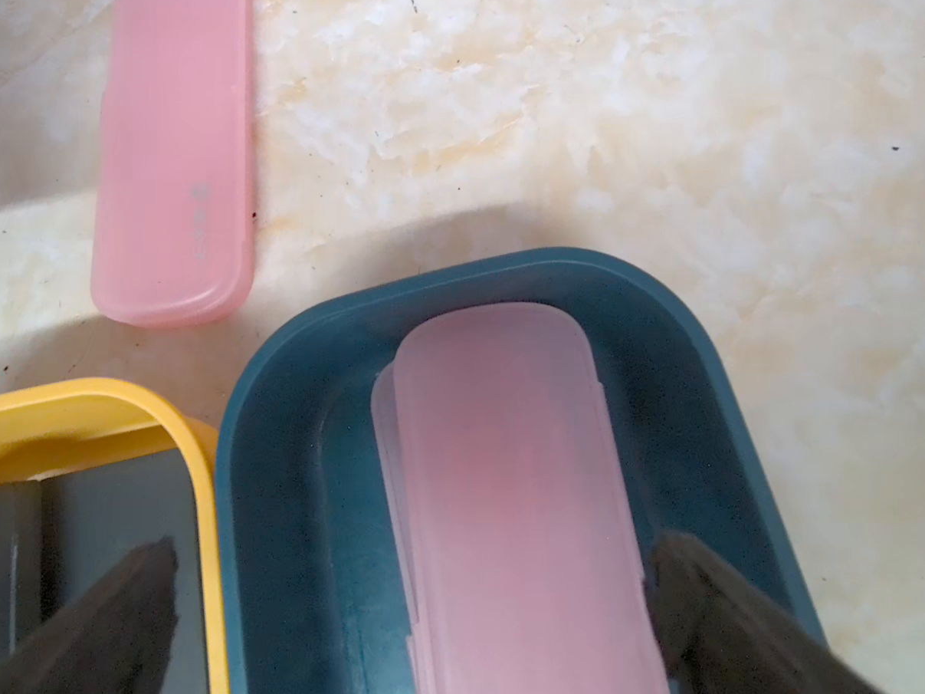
**Question:** For this image, determine the depth of the blue tub at pixel x=280, y=442. (in inches) Digits only.
**Answer:** 8

**Question:** From the jaws, how far left or right is the blue tub at pixel x=280, y=442 (inches)? Digits only. Count right as positive.
**Answer:** -2

